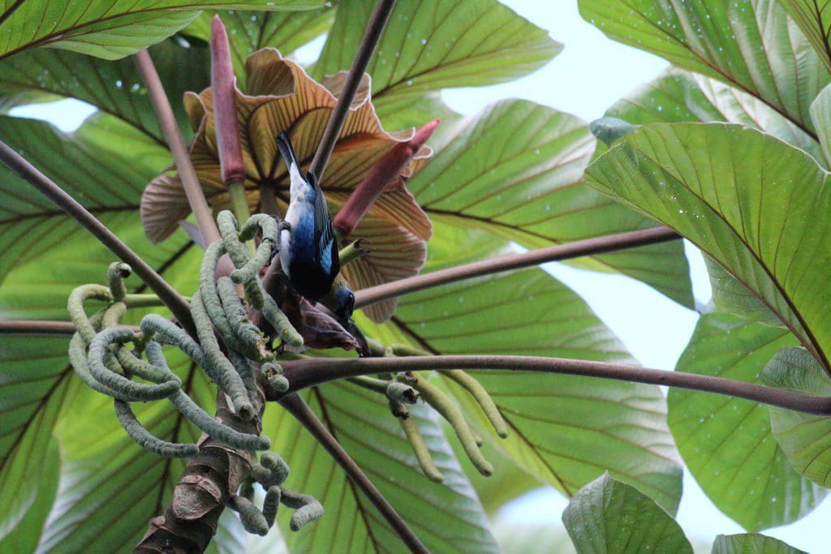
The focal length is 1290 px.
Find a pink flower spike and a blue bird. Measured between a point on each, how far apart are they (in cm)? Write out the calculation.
Pink flower spike: pixel (226, 104), depth: about 86.8 cm
Blue bird: pixel (310, 239), depth: about 75.5 cm
Difference across the image: about 11.5 cm
Depth difference = 86.8 - 75.5 = 11.3 cm
Total distance = sqrt(difference across the image^2 + depth difference^2) = sqrt(11.5^2 + 11.3^2) = 16.1 cm
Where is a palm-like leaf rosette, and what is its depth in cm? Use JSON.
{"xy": [269, 173], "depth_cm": 93.8}
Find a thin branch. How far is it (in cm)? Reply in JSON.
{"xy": [514, 262], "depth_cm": 86.5}
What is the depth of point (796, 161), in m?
0.72
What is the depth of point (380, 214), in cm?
90.0
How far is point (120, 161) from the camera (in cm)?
105.3
